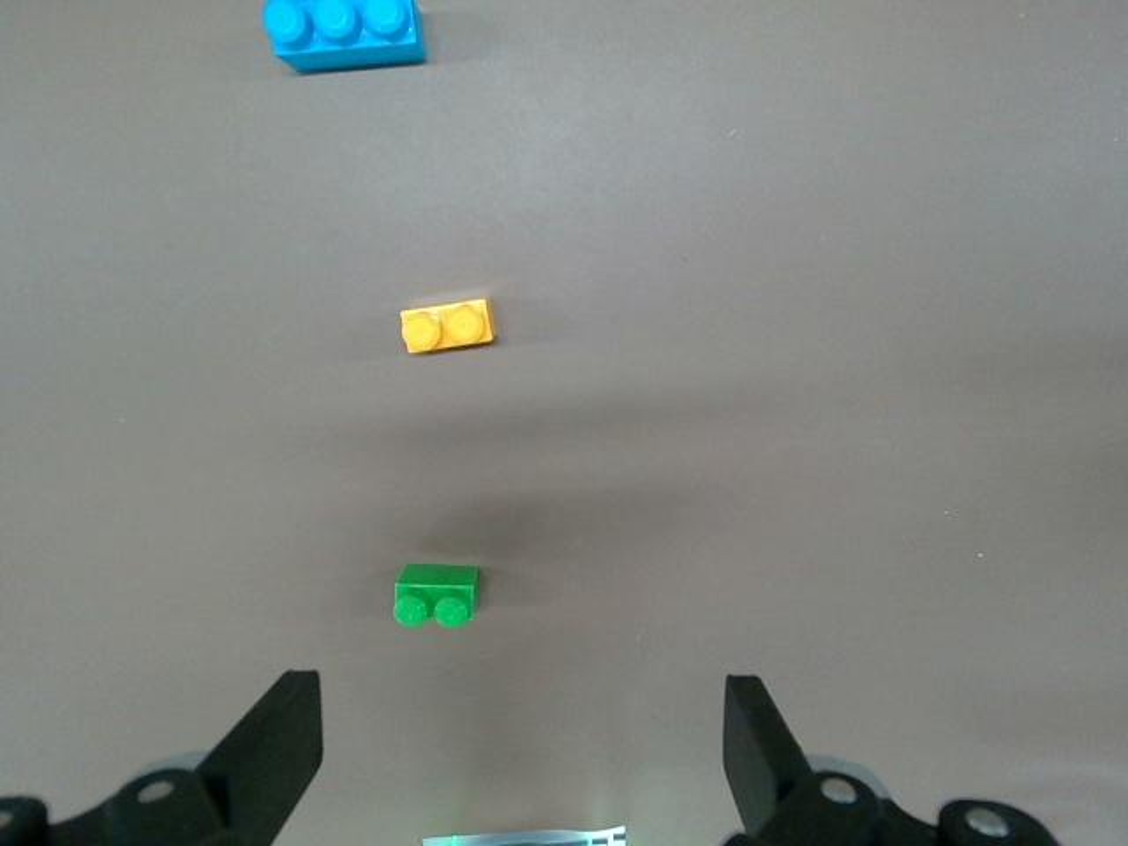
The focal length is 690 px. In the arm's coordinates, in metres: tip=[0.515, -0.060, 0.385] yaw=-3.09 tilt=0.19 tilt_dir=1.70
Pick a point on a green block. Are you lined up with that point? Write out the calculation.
Green block: at (441, 591)
Going straight down, the gripper lands at: (547, 376)
Offset right in the image: about -0.087 m
Offset up in the image: about -0.161 m
Image right, in the arm's axes = (cos(yaw), sin(yaw)) = (cos(-3.09), sin(-3.09)) = (-0.999, -0.052)
Image up, in the arm's axes = (-sin(yaw), cos(yaw)) = (0.052, -0.999)
Move = offset right * image right + offset up * image up = -0.087 * (-0.999, -0.052) + (-0.161) * (0.052, -0.999) = (0.079, 0.165) m
Target = tip + move = (0.515, -0.060) + (0.079, 0.165) = (0.594, 0.105) m
Distance to move = sqrt(0.079^2 + 0.165^2) = 0.183 m
Lined up (within 0.02 m)? 0.183 >= 0.02, so no
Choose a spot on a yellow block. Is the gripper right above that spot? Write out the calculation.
Yellow block: at (452, 325)
Going straight down, the gripper lands at: (547, 376)
Offset right in the image: about -0.066 m
Offset up in the image: about 0.046 m
Image right, in the arm's axes = (cos(yaw), sin(yaw)) = (cos(-3.09), sin(-3.09)) = (-0.999, -0.052)
Image up, in the arm's axes = (-sin(yaw), cos(yaw)) = (0.052, -0.999)
Move = offset right * image right + offset up * image up = -0.066 * (-0.999, -0.052) + 0.046 * (0.052, -0.999) = (0.068, -0.043) m
Target = tip + move = (0.515, -0.060) + (0.068, -0.043) = (0.583, -0.103) m
Distance to move = sqrt(0.068^2 + (-0.043)^2) = 0.080 m
Lined up (within 0.02 m)? 0.080 >= 0.02, so no
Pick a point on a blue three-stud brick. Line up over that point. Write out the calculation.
Blue three-stud brick: at (314, 34)
Going straight down, the gripper lands at: (547, 376)
Offset right in the image: about -0.142 m
Offset up in the image: about 0.236 m
Image right, in the arm's axes = (cos(yaw), sin(yaw)) = (cos(-3.09), sin(-3.09)) = (-0.999, -0.052)
Image up, in the arm's axes = (-sin(yaw), cos(yaw)) = (0.052, -0.999)
Move = offset right * image right + offset up * image up = -0.142 * (-0.999, -0.052) + 0.236 * (0.052, -0.999) = (0.154, -0.228) m
Target = tip + move = (0.515, -0.060) + (0.154, -0.228) = (0.669, -0.288) m
Distance to move = sqrt(0.154^2 + (-0.228)^2) = 0.275 m
Already lined up (within 0.02 m)? 0.275 >= 0.02, so no
